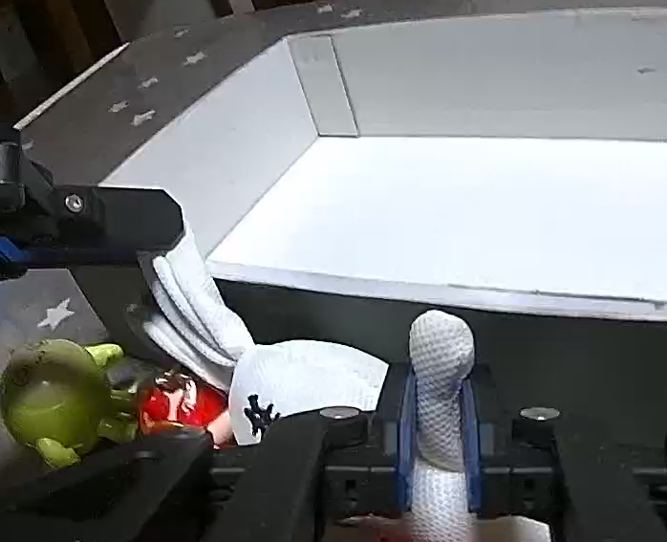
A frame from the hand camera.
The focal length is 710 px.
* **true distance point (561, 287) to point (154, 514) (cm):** 22
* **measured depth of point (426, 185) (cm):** 35
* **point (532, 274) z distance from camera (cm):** 28
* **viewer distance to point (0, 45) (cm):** 401
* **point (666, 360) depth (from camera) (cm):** 16
